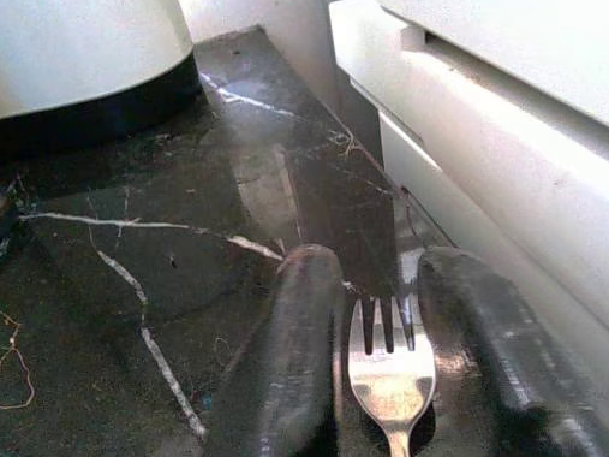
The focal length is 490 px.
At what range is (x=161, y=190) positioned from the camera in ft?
0.866

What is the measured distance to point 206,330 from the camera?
178mm

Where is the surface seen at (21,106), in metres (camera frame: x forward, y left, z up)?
(0.304, 0.176, 0.076)

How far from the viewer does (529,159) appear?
196 mm

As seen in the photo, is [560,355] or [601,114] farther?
[601,114]

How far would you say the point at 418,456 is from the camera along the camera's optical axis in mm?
114

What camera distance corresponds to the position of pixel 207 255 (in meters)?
0.212

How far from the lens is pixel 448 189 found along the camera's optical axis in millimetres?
278

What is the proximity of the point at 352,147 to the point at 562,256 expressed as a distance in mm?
123

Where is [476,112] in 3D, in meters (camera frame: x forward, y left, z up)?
(0.225, -0.082, 0.055)

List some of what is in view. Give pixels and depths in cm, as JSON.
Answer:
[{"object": "fork", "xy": [393, 369], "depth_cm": 11.6}]

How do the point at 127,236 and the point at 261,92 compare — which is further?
the point at 261,92

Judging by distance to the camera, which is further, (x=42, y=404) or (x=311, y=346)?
(x=42, y=404)

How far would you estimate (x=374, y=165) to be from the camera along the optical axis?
0.813 feet

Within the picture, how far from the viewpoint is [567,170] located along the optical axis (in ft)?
0.576

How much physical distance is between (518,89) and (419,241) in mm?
81

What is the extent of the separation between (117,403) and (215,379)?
0.033 metres

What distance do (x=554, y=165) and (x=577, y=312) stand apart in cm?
6.3
